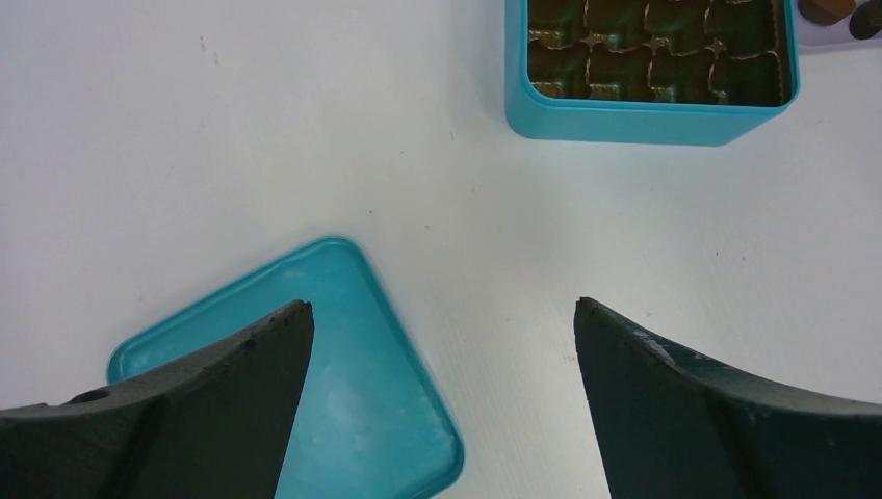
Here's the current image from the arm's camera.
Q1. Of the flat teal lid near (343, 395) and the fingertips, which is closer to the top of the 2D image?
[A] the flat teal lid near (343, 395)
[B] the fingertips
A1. [B]

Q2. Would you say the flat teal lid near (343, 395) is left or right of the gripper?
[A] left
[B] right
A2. [A]

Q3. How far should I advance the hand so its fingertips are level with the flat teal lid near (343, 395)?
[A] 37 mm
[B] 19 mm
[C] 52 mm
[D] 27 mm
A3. [A]

